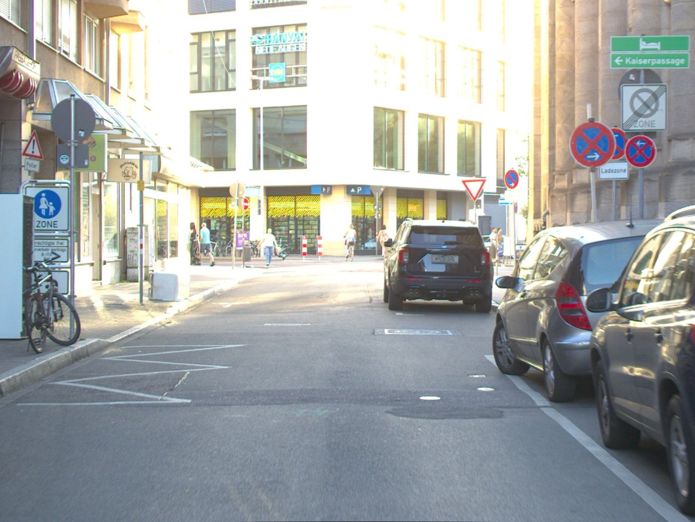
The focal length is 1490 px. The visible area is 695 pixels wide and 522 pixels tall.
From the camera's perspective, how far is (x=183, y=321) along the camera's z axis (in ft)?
83.7

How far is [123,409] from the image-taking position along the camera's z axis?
13074 millimetres

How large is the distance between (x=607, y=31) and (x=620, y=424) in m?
24.2

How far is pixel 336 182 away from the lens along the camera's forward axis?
79687 mm

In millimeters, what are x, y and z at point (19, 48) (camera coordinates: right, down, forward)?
(-5520, -3547, 25040)

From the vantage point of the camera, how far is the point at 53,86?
28.9 m

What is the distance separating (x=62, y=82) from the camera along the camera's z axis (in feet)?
95.5

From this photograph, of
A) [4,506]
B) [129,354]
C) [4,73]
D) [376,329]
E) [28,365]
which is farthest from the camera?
[4,73]

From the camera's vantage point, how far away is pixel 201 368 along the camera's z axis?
16735mm

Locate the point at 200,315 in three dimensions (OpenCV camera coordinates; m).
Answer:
(-2.65, 0.97, 26.87)

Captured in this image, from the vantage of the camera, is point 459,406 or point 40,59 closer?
point 459,406

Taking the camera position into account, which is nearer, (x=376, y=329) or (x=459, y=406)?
(x=459, y=406)

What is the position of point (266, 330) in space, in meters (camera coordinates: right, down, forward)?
(-1.25, 1.06, 22.77)

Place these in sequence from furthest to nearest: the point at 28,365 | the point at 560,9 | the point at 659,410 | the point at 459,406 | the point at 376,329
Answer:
the point at 560,9, the point at 376,329, the point at 28,365, the point at 459,406, the point at 659,410

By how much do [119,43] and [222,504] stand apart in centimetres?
3001

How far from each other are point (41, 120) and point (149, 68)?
15085 millimetres

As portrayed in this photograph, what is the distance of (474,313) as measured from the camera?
88.7ft

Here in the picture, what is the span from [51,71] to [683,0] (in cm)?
1144

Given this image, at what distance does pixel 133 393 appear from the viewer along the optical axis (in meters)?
14.2

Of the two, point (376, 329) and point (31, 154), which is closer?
point (376, 329)

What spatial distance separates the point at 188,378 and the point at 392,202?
64.4m

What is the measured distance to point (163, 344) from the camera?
20186 mm

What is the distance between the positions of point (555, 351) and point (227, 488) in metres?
5.63
